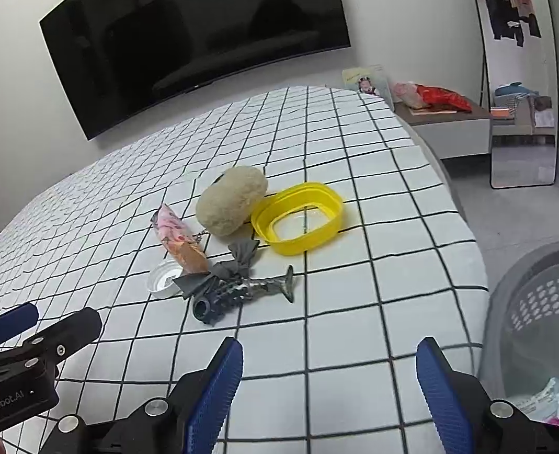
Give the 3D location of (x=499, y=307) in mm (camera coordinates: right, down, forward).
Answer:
(147, 52, 176)

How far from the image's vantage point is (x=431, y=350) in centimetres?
9.4

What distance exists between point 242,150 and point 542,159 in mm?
1566

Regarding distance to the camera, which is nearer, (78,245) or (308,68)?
(78,245)

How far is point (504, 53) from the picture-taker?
101.5 cm

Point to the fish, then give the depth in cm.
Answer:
[244, 292], 21.5 cm

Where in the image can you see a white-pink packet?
[545,402]

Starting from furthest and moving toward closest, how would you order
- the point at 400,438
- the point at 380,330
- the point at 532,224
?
the point at 532,224
the point at 380,330
the point at 400,438

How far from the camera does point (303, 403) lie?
15.0 cm

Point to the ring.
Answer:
[299,219]

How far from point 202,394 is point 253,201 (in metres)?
0.20

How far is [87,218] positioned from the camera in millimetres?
477

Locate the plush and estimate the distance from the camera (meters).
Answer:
(231, 206), 0.258 meters

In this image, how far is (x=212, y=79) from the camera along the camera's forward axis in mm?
1359

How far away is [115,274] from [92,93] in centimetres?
153.3

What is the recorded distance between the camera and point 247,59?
1.30 meters

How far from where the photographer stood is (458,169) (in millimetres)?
1504

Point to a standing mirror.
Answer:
[521,70]

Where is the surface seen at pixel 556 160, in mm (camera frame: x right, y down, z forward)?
(1394, -410, 1187)

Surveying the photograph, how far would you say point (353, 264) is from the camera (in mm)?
218

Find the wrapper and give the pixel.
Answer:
(181,240)

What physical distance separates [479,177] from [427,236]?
5.014 feet

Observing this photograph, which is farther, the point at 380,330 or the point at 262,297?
the point at 262,297
